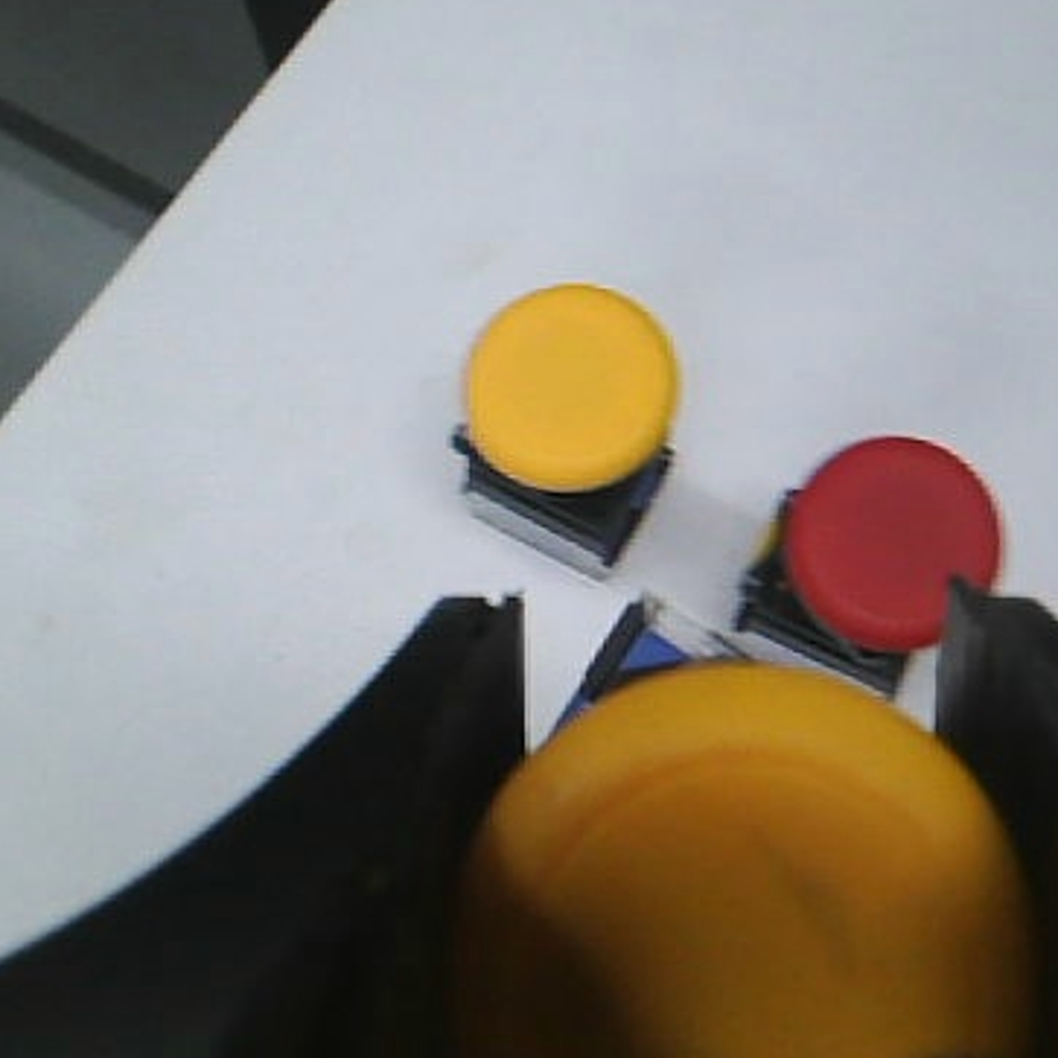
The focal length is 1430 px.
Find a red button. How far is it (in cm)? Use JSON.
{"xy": [893, 523], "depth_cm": 24.8}
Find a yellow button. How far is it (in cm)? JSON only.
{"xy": [569, 383], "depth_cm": 25.1}
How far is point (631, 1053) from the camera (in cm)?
9.2
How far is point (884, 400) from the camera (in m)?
0.34
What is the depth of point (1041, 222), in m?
0.36
